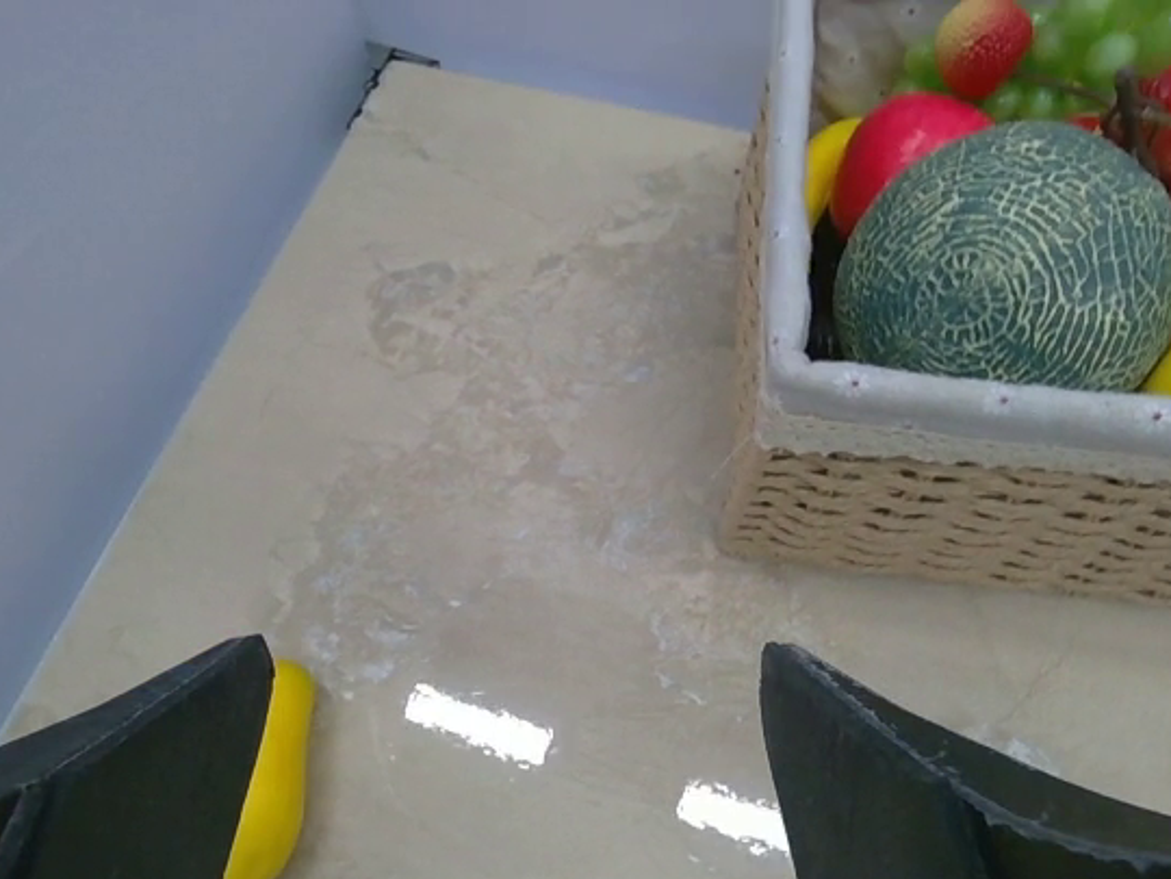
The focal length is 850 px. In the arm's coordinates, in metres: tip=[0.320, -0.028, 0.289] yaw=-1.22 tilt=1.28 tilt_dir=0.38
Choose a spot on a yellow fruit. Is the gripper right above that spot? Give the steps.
Yellow fruit: at (272, 814)
Spot straight below the gripper: (568, 827)
Error right in the image ≈ -0.127 m
Error up in the image ≈ 0.001 m
Image right, in the arm's axes = (cos(yaw), sin(yaw)) = (cos(-1.22), sin(-1.22)) = (0.344, -0.939)
Image up, in the arm's axes = (-sin(yaw), cos(yaw)) = (0.939, 0.344)
Move = error right · image right + error up · image up = -0.127 · (0.344, -0.939) + 0.001 · (0.939, 0.344) = (-0.043, 0.120) m
Target = tip + move = (0.320, -0.028) + (-0.043, 0.120) = (0.277, 0.092) m
Length of the move = √((-0.043)² + 0.120²) = 0.127 m
Lined up (within 0.02 m)? 0.127 ≥ 0.02, so no
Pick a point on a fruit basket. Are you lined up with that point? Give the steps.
Fruit basket: at (870, 467)
Spot straight below the gripper: (568, 827)
Error right in the image ≈ 0.125 m
Error up in the image ≈ 0.124 m
Image right, in the arm's axes = (cos(yaw), sin(yaw)) = (cos(-1.22), sin(-1.22)) = (0.344, -0.939)
Image up, in the arm's axes = (-sin(yaw), cos(yaw)) = (0.939, 0.344)
Move = error right · image right + error up · image up = 0.125 · (0.344, -0.939) + 0.124 · (0.939, 0.344) = (0.159, -0.075) m
Target = tip + move = (0.320, -0.028) + (0.159, -0.075) = (0.479, -0.103) m
Length of the move = √(0.159² + (-0.075)²) = 0.176 m
Lined up (within 0.02 m)? 0.176 ≥ 0.02, so no
